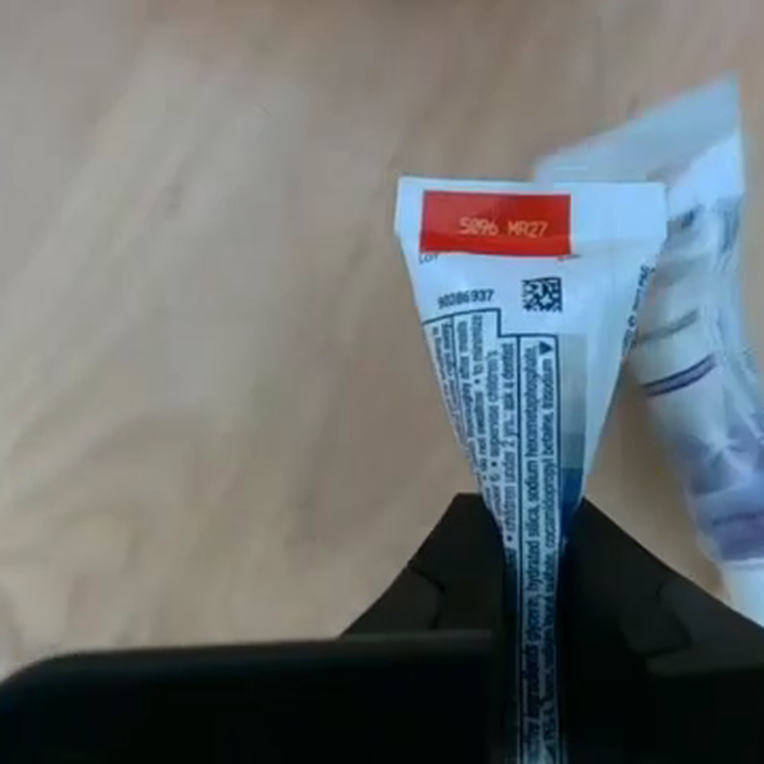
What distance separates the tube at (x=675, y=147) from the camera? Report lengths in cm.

About 12.6 cm from the camera.

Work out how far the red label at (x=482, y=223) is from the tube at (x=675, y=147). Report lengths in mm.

Just about 60 mm.

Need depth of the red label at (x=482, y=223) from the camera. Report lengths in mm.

85 mm or so.

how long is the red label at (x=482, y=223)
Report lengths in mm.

18 mm, roughly.

